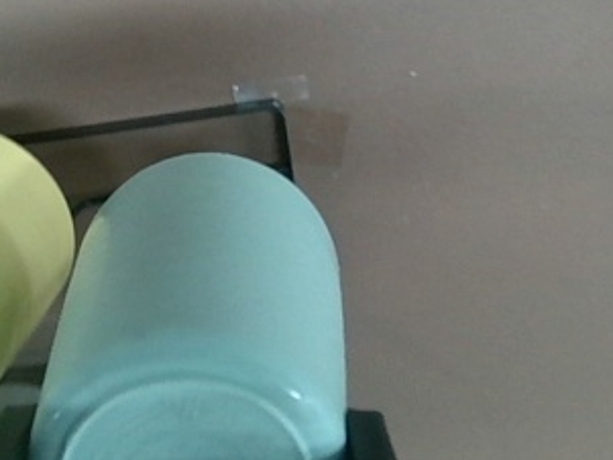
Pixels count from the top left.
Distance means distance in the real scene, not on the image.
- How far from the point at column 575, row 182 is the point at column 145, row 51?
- approx. 19.0 cm
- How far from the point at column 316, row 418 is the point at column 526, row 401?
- approx. 26.8 cm
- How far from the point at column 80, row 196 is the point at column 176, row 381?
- approx. 20.8 cm
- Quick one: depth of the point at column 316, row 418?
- approx. 14.3 cm
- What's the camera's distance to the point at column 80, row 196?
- approx. 32.9 cm
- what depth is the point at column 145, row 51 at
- approx. 30.8 cm
